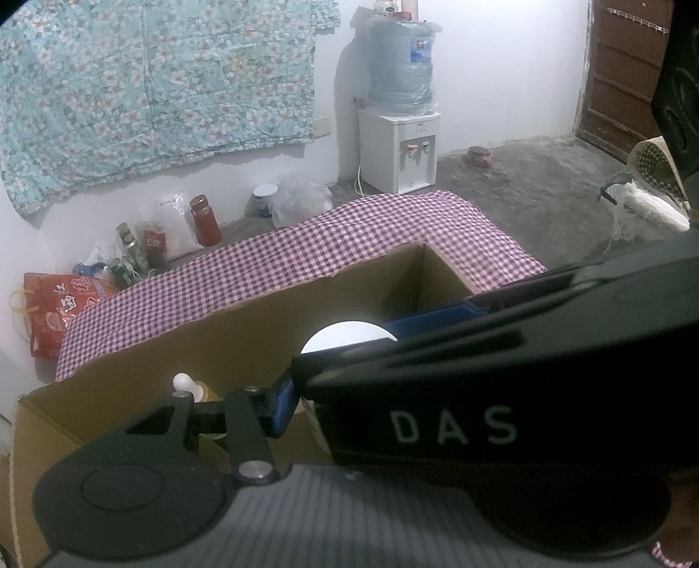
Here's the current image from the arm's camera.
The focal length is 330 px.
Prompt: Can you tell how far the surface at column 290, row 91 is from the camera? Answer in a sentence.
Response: That's 106.0 centimeters.

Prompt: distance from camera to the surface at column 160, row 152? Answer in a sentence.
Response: It's 95.3 centimeters away.

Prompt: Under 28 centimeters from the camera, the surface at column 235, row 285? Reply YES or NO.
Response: NO

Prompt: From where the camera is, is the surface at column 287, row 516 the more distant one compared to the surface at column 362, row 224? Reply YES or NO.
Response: NO

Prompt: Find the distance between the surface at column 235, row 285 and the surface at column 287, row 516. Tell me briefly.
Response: Close to 36.5 centimeters.

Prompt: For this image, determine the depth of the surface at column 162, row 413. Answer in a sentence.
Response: Its depth is about 8.7 centimeters.

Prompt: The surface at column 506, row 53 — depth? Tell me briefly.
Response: Estimated at 131.5 centimeters.

